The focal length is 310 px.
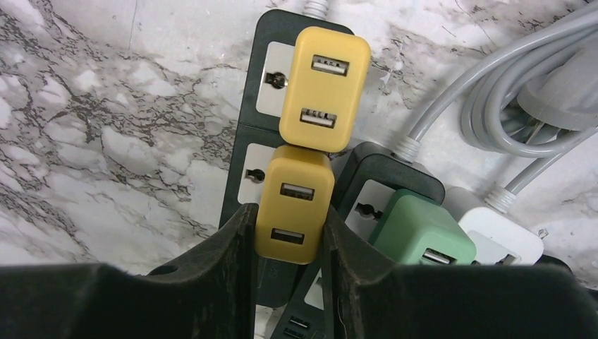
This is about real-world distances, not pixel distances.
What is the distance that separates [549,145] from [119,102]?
0.778 feet

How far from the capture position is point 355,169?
15.7 cm

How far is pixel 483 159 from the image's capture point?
0.181 metres

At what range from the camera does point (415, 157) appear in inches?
7.20

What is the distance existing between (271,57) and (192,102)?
67 millimetres

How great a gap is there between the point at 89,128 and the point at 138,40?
0.214ft

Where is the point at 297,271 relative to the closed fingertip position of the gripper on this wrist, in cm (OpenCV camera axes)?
(0.3, 3.9, 2.7)

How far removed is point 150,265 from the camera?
0.709 ft

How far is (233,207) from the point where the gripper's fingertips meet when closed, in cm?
3.5

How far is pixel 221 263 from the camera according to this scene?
0.081 m

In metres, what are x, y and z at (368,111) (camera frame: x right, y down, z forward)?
(0.039, -0.035, 0.178)

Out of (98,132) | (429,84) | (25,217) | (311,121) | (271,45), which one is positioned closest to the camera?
(311,121)

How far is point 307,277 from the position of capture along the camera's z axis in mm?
175

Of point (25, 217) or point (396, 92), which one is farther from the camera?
point (25, 217)

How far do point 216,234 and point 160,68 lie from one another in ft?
0.411

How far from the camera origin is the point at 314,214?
0.383 ft

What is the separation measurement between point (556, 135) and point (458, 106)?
0.156ft

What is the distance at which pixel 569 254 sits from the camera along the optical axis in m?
0.192

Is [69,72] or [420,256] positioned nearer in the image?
[420,256]

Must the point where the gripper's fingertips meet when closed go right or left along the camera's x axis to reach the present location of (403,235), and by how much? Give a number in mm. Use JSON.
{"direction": "right", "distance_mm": 47}

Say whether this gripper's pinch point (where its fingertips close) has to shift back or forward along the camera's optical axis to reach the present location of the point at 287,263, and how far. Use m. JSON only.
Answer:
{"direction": "forward", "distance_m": 0.022}

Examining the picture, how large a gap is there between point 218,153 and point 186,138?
0.022 m

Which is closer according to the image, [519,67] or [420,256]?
[420,256]

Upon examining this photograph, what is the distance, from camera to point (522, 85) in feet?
0.493

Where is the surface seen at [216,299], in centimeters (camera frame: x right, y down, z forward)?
(-2.1, 3.2, 7.7)

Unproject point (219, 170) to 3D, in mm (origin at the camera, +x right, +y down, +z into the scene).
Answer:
(-51, 0, 194)

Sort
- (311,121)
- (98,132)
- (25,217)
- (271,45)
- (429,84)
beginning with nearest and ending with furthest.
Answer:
(311,121)
(271,45)
(429,84)
(98,132)
(25,217)
